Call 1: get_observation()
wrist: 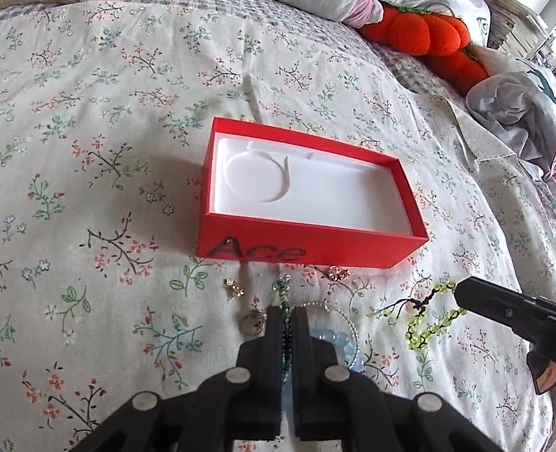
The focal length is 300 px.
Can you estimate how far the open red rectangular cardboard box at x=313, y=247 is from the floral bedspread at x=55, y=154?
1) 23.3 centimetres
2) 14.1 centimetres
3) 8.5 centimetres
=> 1
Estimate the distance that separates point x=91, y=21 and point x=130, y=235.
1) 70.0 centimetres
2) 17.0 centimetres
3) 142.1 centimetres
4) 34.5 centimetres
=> 4
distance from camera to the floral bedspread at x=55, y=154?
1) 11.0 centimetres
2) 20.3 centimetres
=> 2
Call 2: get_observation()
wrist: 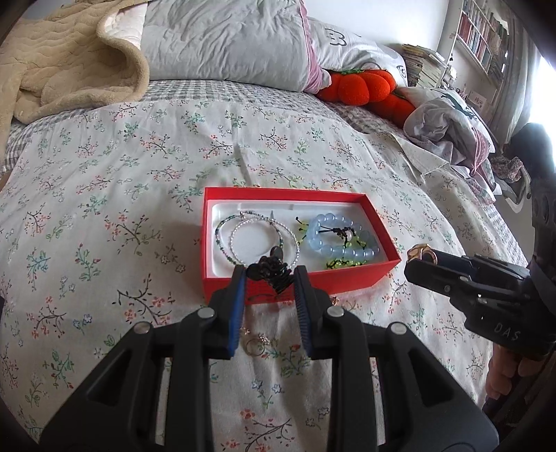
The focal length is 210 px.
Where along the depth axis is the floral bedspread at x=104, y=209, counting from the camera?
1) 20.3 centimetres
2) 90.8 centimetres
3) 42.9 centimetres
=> 1
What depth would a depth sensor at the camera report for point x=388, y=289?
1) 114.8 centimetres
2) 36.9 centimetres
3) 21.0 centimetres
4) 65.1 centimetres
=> 3
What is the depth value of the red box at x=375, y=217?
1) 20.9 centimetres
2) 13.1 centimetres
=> 1
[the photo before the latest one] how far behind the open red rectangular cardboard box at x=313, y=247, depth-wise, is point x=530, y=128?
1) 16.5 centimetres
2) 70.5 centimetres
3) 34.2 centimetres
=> 3
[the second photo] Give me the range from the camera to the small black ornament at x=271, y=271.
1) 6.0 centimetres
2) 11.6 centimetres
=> 2
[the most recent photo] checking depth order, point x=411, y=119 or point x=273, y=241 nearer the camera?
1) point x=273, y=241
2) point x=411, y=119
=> 1
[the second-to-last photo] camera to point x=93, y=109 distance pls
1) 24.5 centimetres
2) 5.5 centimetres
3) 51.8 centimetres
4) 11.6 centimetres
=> 1
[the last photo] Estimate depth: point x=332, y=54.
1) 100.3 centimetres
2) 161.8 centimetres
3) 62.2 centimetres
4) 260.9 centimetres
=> 3
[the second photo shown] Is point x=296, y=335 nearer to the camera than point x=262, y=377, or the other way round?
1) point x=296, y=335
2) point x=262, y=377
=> 2
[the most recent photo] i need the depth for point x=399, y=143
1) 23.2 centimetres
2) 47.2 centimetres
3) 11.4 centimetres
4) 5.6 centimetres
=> 2
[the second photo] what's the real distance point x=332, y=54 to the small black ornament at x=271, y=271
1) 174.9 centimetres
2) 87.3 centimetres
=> 2
